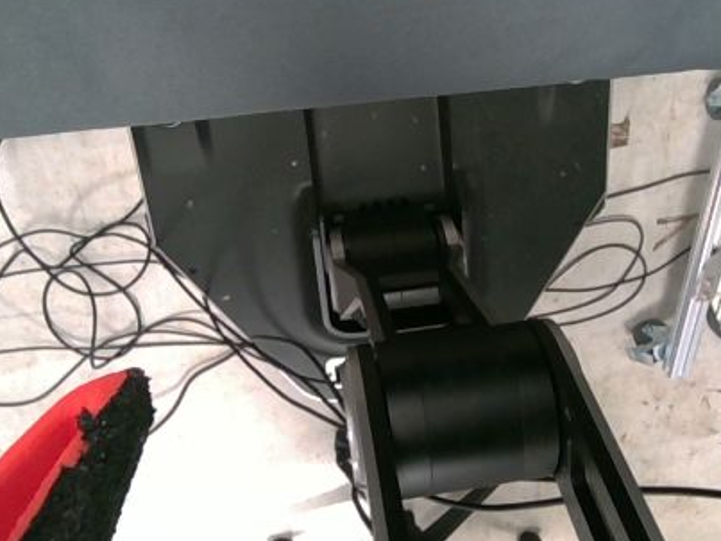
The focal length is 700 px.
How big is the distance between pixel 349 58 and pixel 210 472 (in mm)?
1401

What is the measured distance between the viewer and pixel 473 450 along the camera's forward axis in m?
0.507

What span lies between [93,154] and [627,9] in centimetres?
102.9

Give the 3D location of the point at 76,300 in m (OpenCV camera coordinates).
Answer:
(-0.505, 0.052, 1.250)

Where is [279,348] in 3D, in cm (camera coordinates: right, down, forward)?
(-11.7, 11.3, 103.1)

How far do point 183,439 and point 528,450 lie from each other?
108.1 cm

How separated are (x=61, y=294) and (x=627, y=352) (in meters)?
1.145

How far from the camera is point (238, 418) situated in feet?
4.709

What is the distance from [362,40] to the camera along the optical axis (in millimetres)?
233

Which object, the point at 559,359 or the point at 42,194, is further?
the point at 42,194

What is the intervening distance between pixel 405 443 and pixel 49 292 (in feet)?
3.081

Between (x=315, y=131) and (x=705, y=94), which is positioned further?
(x=705, y=94)

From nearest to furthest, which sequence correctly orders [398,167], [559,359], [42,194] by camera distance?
[559,359] < [398,167] < [42,194]

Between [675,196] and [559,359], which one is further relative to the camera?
[675,196]

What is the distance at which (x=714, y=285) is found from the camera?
1.289m

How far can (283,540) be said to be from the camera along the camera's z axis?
1.637 m

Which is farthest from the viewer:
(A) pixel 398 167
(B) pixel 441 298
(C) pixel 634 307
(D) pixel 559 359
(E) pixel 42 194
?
(C) pixel 634 307

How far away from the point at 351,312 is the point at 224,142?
26.5cm

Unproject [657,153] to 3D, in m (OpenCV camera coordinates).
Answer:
(0.547, -0.216, 1.256)

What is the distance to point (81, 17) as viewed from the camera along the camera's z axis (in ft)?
0.718

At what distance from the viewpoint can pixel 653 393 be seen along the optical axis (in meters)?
1.581

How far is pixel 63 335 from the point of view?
50.64 inches

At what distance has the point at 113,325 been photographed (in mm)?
1286
